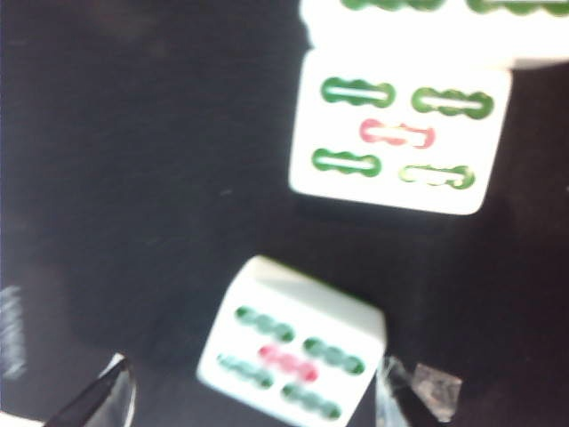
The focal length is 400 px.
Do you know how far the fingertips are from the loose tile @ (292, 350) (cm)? 1.7 cm
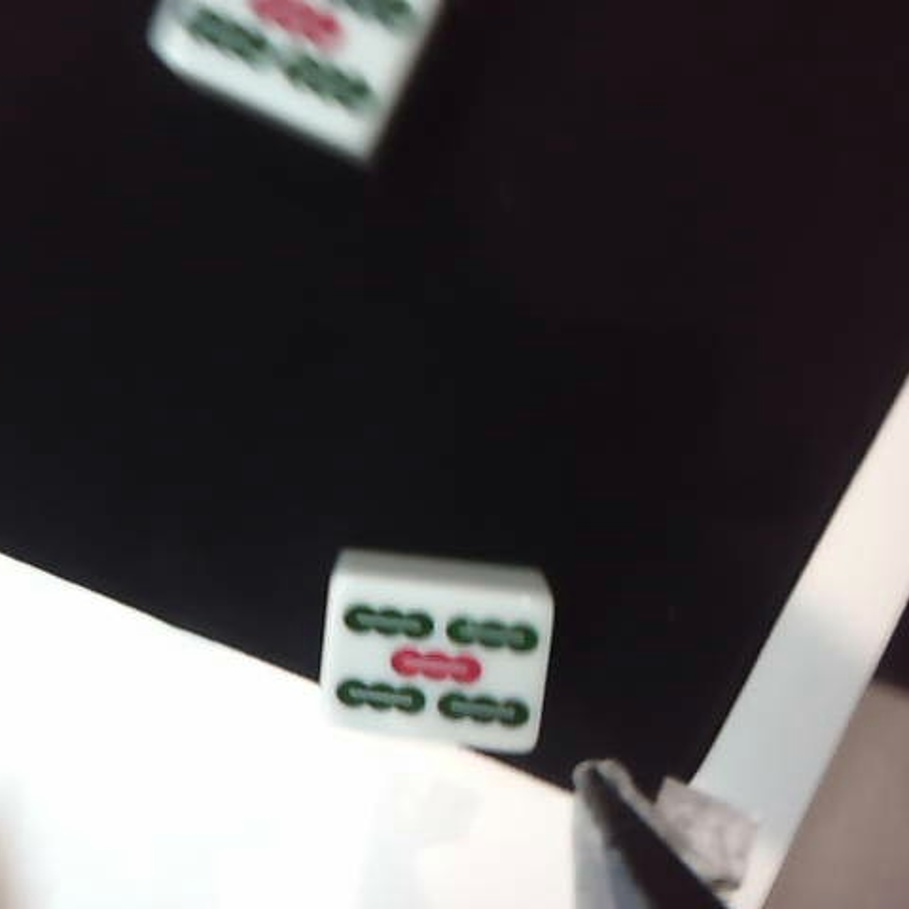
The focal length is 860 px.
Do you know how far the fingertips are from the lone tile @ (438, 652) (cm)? 8.0 cm
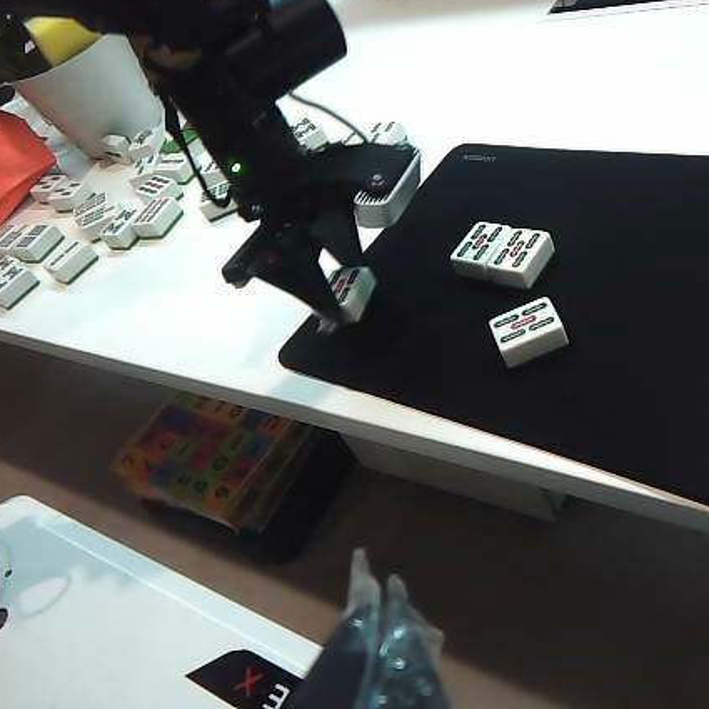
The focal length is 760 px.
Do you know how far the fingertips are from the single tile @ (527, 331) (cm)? 40.3 cm
